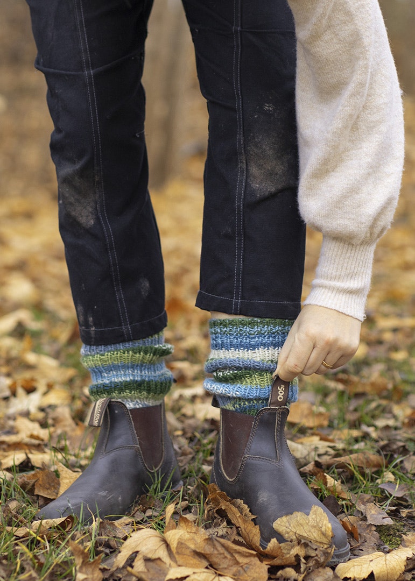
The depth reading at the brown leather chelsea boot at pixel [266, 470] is 120.5 centimetres.
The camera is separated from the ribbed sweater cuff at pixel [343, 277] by 115.5 centimetres.
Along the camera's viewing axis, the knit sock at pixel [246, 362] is 119.6 centimetres out.
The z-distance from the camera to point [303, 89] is 116.8 centimetres.
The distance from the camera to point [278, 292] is 119.0 centimetres.
